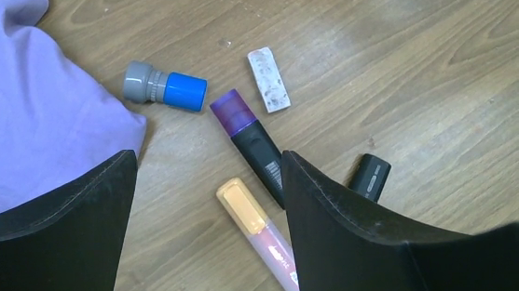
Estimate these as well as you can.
From the image, the width of the small white eraser is estimated at 2 centimetres.
From one end to the other, the small white eraser is roughly 5 centimetres.
Relative to the camera, the small white eraser sits at a depth of 31 centimetres.
In this image, the depth of the purple cloth is roughly 27 centimetres.
